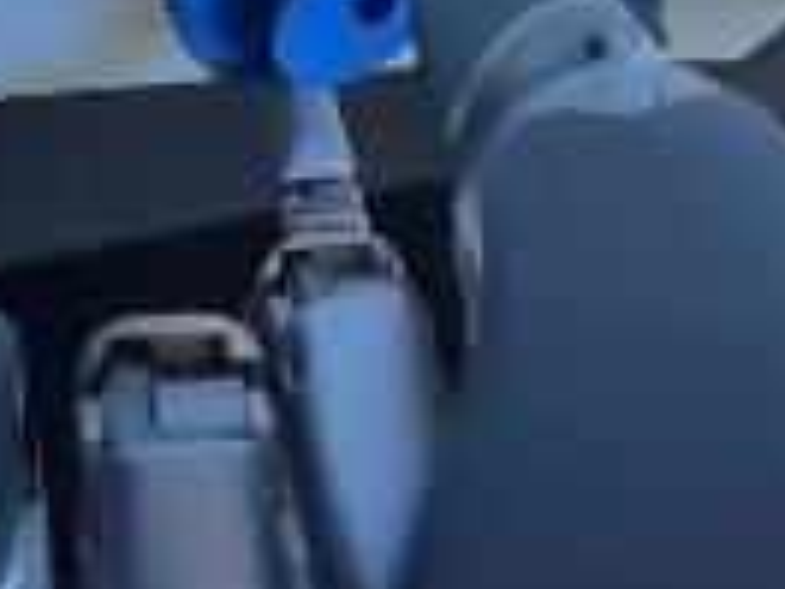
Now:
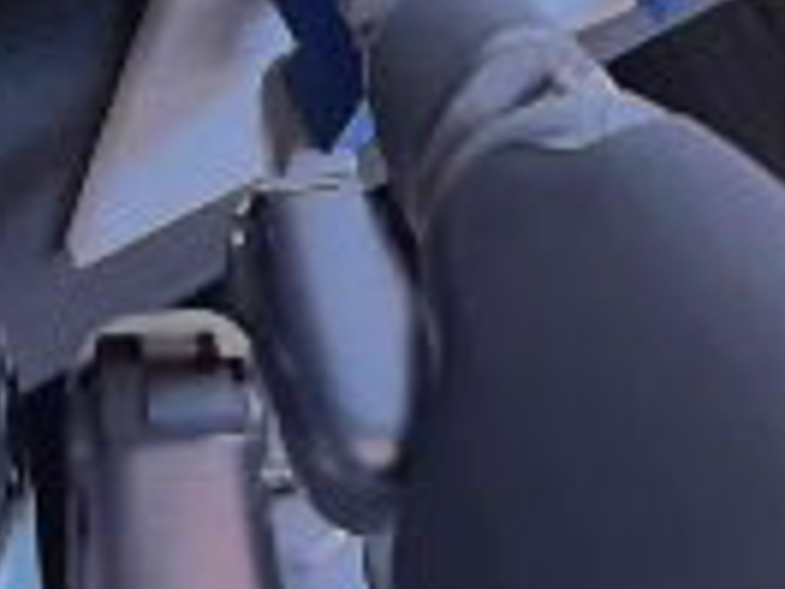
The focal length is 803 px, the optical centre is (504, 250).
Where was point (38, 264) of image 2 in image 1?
out of view
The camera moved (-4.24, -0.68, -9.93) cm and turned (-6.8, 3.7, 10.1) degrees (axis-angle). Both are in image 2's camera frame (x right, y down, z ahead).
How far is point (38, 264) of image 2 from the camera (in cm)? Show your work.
Match in image 1: out of view, so can't triangulate
Depth ≈ 16.8 cm
